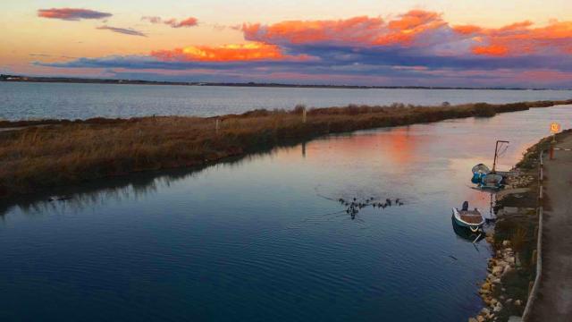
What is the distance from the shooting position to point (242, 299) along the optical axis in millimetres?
13148

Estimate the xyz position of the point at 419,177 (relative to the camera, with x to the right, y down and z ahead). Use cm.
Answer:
(809, 100, 2989)

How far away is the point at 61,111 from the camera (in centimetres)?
7888

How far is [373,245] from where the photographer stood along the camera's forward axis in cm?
1741

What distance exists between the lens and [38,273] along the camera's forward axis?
14.7 meters

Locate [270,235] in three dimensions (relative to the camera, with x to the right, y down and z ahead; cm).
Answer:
(-58, 276, 1822)

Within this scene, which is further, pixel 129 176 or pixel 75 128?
pixel 75 128

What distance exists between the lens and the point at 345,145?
4453 centimetres

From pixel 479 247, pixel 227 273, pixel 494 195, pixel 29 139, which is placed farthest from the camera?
pixel 29 139

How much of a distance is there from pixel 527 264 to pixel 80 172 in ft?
72.8

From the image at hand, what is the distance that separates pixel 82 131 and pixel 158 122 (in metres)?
10.3

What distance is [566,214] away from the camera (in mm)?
18375

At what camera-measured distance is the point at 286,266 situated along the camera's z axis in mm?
15352

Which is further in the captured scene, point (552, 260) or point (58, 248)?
point (58, 248)

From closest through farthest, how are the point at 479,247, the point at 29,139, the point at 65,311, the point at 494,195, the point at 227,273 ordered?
1. the point at 65,311
2. the point at 227,273
3. the point at 479,247
4. the point at 494,195
5. the point at 29,139

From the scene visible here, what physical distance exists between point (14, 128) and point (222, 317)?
1446 inches

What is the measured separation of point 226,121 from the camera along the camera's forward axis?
48281 millimetres

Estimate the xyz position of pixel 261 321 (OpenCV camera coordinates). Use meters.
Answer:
(-0.60, 3.93, 12.09)

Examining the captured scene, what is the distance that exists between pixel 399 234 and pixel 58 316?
469 inches

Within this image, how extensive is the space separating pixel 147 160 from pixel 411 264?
19.8 metres

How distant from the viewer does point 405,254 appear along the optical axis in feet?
54.7

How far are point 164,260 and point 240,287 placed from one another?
324 cm

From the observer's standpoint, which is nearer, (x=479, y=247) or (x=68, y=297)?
(x=68, y=297)
